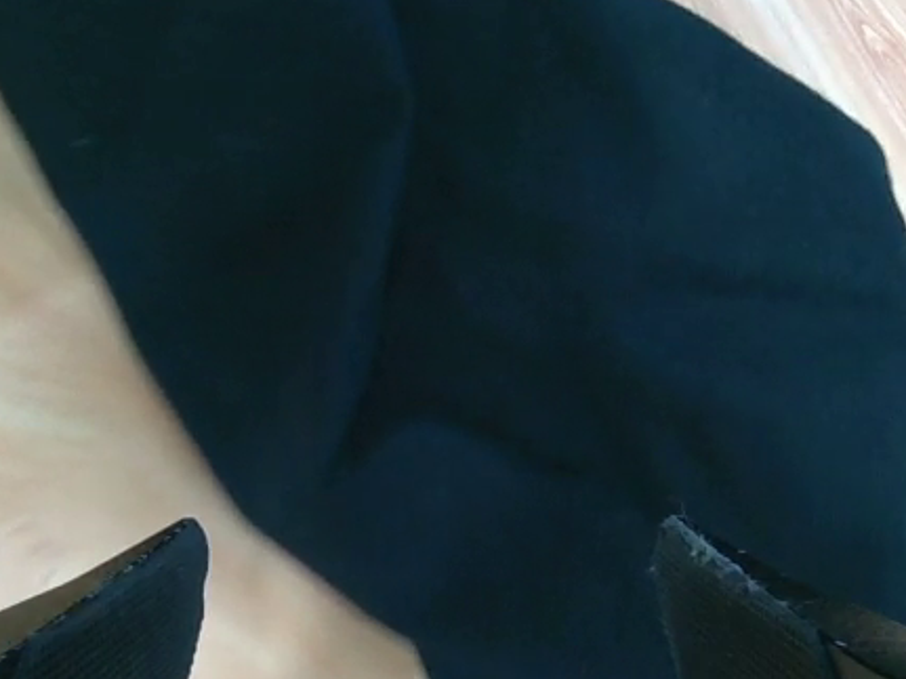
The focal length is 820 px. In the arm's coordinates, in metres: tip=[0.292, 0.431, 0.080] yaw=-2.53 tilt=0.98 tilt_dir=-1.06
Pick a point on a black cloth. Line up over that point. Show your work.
Black cloth: pixel (497, 274)
Spot straight below the gripper: (405, 547)
Error right in the image ≈ 0.018 m
Error up in the image ≈ 0.060 m
Image right, in the arm's axes = (cos(yaw), sin(yaw)) = (cos(-2.53), sin(-2.53)) = (-0.819, -0.574)
Image up, in the arm's axes = (-sin(yaw), cos(yaw)) = (0.574, -0.819)
Move = error right × image right + error up × image up = 0.018 × (-0.819, -0.574) + 0.060 × (0.574, -0.819) = (0.020, -0.059) m
Goal = tip + move = (0.292, 0.431) + (0.020, -0.059) = (0.312, 0.372) m
Length of the move = √(0.020² + (-0.059)²) = 0.062 m
Lined up to begin with (within 0.02 m)? 0.062 ≥ 0.02, so no
